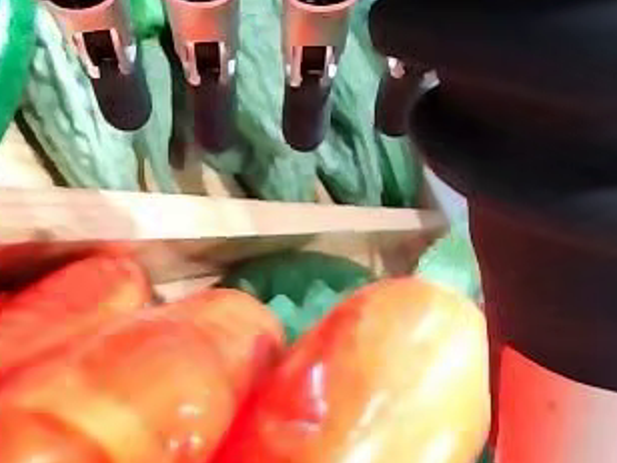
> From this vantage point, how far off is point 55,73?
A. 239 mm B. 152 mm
A
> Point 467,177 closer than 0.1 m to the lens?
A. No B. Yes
B
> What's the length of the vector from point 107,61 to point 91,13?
22 mm.
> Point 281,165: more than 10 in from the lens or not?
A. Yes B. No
A
